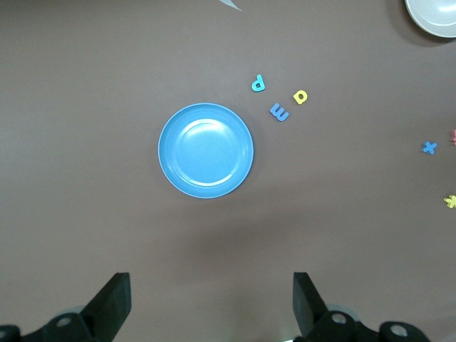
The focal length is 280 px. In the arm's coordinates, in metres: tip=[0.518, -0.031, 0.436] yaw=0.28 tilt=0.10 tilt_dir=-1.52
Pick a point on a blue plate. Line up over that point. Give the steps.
Blue plate: at (204, 142)
Where the gripper would land: (230, 165)
Offset right in the image ~ -0.053 m
Offset up in the image ~ 0.048 m
Image right, in the arm's axes = (cos(yaw), sin(yaw)) = (cos(0.28), sin(0.28)) = (0.961, 0.276)
Image up, in the arm's axes = (-sin(yaw), cos(yaw)) = (-0.276, 0.961)
Move = offset right * image right + offset up * image up = -0.053 * (0.961, 0.276) + 0.048 * (-0.276, 0.961) = (-0.064, 0.032) m
Target = tip + move = (0.518, -0.031) + (-0.064, 0.032) = (0.454, 0.001) m
Distance to move = sqrt((-0.064)**2 + 0.032**2) = 0.072 m
Lined up before moving (within 0.02 m)? 0.072 >= 0.02, so no
